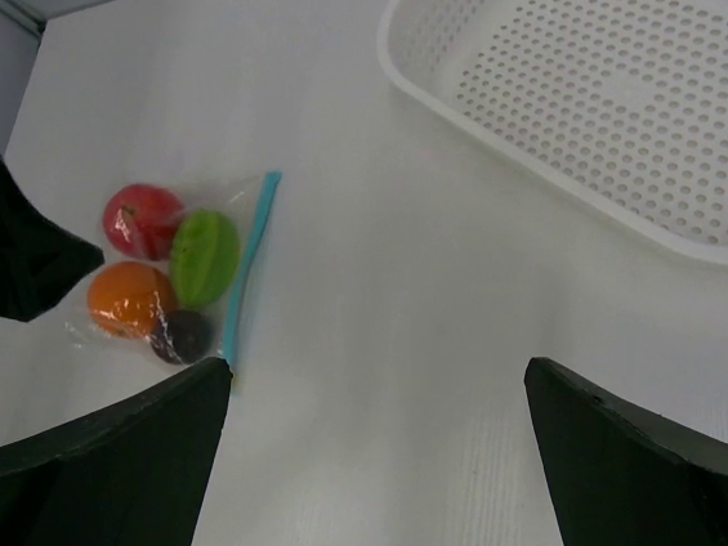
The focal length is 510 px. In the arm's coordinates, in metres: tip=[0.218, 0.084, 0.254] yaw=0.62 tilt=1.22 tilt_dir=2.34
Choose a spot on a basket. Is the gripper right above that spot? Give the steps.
Basket: pixel (648, 99)
Where the gripper would land: (509, 425)
Error right in the picture: about 0.125 m
Error up in the picture: about 0.239 m
Picture right, in the arm's axes = (cos(yaw), sin(yaw)) = (cos(0.62), sin(0.62)) = (0.814, 0.581)
Picture up, in the arm's axes = (-sin(yaw), cos(yaw)) = (-0.581, 0.814)
Move = error right * picture right + error up * picture up = 0.125 * (0.814, 0.581) + 0.239 * (-0.581, 0.814) = (-0.037, 0.267) m
Goal = tip + move = (0.218, 0.084) + (-0.037, 0.267) = (0.181, 0.351) m
Length of the move = sqrt((-0.037)^2 + 0.267^2) = 0.270 m
Lined up (within 0.02 m)? 0.270 >= 0.02, so no
